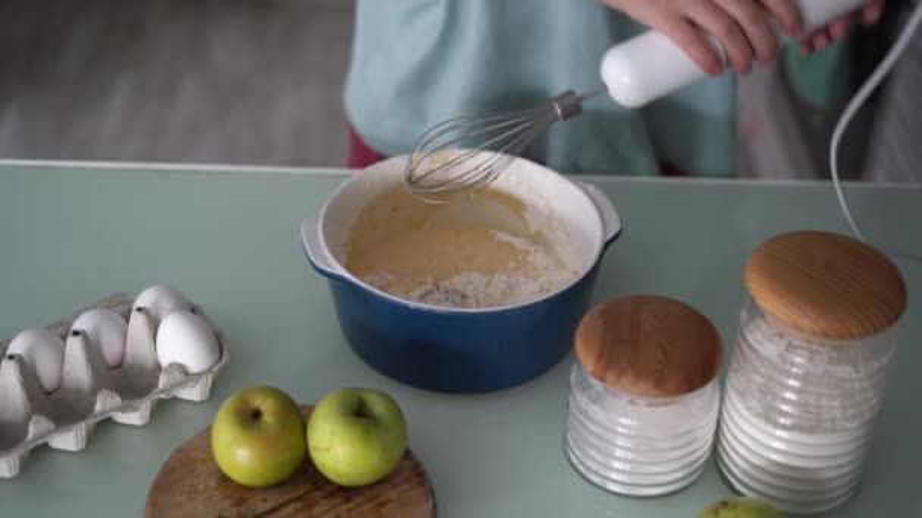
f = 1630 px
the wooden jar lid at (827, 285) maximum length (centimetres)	10.4
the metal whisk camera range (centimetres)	131.2
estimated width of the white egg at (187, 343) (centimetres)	4.2
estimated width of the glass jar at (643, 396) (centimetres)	9.8
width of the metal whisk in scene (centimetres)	5.2
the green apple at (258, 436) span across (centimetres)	6.6
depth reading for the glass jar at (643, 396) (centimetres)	103.2
